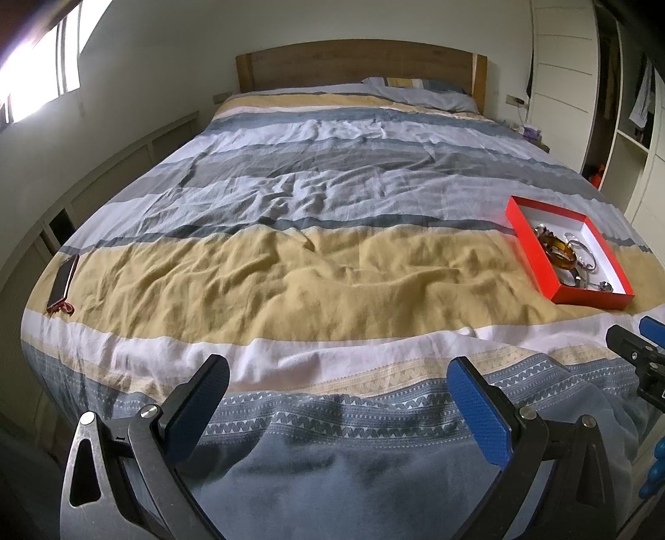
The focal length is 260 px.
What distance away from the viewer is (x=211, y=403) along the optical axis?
0.273 ft

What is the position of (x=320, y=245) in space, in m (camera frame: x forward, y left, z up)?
(0.310, 0.022, 0.046)

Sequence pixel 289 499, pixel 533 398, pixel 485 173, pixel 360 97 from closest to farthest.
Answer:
pixel 289 499
pixel 533 398
pixel 485 173
pixel 360 97

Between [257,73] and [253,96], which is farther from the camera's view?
[257,73]

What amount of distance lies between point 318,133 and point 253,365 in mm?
735

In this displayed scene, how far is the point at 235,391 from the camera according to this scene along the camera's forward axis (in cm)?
17.5

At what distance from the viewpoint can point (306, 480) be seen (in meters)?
0.11

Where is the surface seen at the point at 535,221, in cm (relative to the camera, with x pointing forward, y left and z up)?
(34.9, -35.4, 11.1)

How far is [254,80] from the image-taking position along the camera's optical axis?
4.516ft

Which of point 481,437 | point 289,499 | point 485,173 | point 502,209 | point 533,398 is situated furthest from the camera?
point 485,173

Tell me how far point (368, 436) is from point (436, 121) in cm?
118.6

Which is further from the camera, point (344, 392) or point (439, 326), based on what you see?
point (439, 326)

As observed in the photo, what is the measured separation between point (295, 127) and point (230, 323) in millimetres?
827

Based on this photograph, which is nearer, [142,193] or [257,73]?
[142,193]

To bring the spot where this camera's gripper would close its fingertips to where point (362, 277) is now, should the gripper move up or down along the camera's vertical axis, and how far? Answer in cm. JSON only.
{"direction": "up", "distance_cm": 4.1}

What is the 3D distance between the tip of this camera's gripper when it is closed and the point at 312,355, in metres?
0.08

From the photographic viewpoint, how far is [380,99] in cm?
118.8

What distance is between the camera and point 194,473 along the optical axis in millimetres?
124

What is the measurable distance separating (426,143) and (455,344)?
65.1cm

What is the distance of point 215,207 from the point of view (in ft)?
1.30

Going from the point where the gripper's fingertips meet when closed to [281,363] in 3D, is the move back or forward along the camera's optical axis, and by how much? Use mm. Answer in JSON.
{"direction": "forward", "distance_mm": 70}

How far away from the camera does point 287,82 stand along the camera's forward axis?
4.586 ft

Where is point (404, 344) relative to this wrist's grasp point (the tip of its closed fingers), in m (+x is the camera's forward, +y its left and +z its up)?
(0.062, -0.052, -0.013)

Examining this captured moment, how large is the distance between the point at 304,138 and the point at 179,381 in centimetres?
70.5

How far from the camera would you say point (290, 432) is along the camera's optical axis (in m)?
0.14

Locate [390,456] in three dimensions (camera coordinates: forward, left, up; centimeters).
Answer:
(12.4, -3.1, -10.3)

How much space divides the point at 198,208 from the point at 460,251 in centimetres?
42.8
